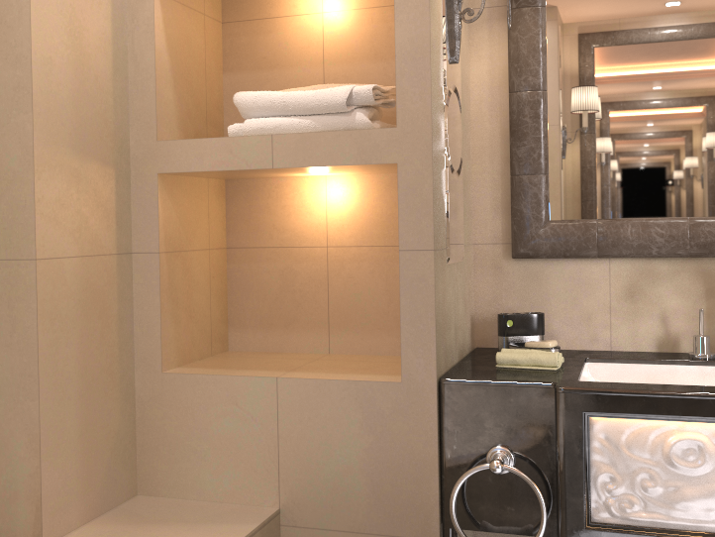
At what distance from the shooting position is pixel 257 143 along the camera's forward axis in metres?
2.04

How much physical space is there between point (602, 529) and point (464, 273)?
0.73m

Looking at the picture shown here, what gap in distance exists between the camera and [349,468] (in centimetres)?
202

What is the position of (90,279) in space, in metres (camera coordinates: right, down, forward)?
(-0.61, 0.03, 1.99)

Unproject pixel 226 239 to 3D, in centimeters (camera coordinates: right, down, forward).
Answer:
(-37, -8, 249)

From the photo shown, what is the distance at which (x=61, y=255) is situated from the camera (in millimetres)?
1889

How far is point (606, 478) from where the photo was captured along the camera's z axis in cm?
183

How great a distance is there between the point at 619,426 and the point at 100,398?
1149mm

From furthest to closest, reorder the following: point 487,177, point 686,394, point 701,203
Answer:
point 487,177
point 701,203
point 686,394

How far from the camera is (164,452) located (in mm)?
2160

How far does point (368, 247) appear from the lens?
237 cm

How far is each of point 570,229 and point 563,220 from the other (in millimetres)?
34

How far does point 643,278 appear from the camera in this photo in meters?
2.28

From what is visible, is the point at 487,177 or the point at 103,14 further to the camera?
the point at 487,177

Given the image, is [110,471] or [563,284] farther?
[563,284]

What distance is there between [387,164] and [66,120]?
0.72 m

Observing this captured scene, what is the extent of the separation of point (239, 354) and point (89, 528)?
65 cm

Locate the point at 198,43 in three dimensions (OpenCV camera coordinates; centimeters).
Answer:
(-43, -61, 233)

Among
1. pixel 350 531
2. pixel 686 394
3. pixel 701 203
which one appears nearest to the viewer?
pixel 686 394

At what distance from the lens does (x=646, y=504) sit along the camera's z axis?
1.81 metres

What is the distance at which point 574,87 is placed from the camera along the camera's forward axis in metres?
2.29

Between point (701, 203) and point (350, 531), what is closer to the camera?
point (350, 531)

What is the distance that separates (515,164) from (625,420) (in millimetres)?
787
